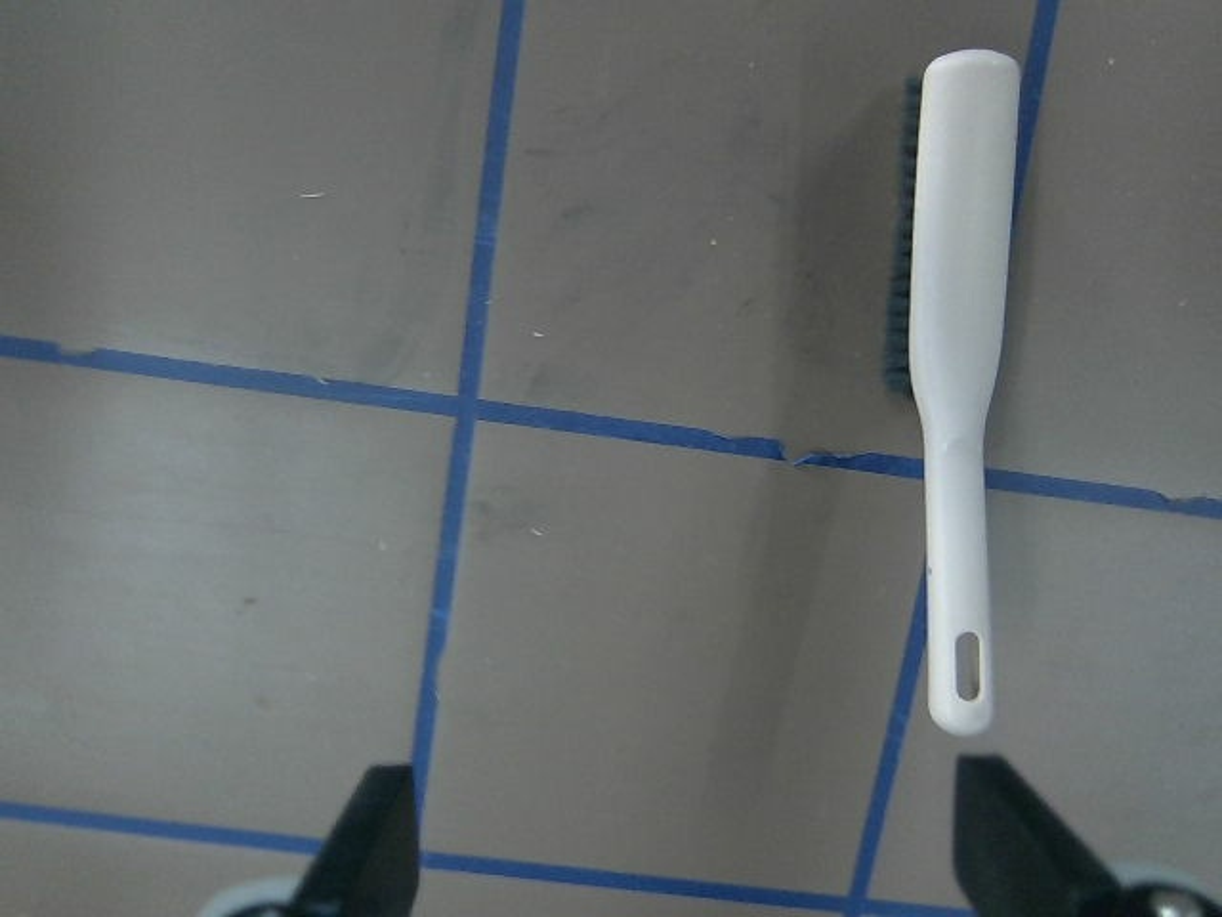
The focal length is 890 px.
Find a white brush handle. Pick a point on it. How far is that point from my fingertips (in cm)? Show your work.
Where the fingertips would meet: at (681, 780), depth ≈ 16.0 cm
White brush handle: at (969, 90), depth ≈ 36.3 cm
Forward = object depth - fingertip depth = 36.3 - 16.0 = 20.3 cm
Right of the fingertips ≈ 13.4 cm
Down from the fingertips ≈ -21.0 cm
Straight-line distance = √(forward² + right² + down²) = √(20.3² + 13.4² + (-21.0)²) = 32.1 cm
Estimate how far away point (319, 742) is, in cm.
44.8
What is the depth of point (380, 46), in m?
0.390
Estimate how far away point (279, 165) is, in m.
0.398
